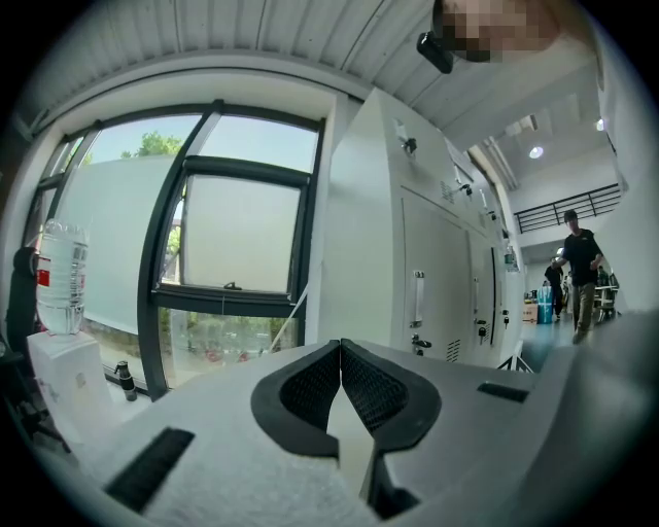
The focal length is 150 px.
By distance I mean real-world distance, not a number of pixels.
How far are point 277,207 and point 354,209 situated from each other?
0.742 m

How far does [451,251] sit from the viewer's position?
0.339 metres

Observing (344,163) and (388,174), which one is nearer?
(388,174)

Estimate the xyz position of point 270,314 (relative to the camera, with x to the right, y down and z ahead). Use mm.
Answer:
(-344, 275, 782)

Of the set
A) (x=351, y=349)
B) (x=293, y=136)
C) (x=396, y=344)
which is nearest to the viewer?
(x=351, y=349)

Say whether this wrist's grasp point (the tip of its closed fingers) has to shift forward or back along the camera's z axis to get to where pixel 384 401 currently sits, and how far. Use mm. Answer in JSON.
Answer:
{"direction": "back", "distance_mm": 52}

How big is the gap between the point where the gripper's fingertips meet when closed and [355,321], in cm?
25.6

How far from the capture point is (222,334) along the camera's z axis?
2.473 feet

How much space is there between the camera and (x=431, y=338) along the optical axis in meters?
0.281

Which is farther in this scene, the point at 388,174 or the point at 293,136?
the point at 293,136

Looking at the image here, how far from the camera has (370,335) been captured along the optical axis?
0.952 ft

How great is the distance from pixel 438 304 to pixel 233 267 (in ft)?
3.371

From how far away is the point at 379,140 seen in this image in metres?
0.322

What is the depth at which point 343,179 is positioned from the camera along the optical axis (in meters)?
0.525

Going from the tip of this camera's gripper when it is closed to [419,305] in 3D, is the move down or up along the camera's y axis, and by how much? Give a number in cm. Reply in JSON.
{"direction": "down", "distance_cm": 2.7}

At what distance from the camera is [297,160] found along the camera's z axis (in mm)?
992

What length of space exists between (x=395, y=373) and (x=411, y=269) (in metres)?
0.244

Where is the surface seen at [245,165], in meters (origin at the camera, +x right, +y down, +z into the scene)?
(-0.568, -0.632, 0.821)

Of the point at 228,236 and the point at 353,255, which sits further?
the point at 228,236

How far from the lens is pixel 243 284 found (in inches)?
34.71

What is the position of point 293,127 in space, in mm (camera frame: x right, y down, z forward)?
(-334, -1134, 1025)

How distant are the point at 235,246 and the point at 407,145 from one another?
0.997m

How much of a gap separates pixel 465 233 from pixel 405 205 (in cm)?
28.1

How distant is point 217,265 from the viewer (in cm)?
83.5

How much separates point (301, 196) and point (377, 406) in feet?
3.581

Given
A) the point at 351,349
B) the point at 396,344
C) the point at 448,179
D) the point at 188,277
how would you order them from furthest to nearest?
the point at 188,277 → the point at 448,179 → the point at 396,344 → the point at 351,349

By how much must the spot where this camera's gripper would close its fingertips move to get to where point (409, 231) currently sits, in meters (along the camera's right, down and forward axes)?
(0.138, -0.117, 0.173)
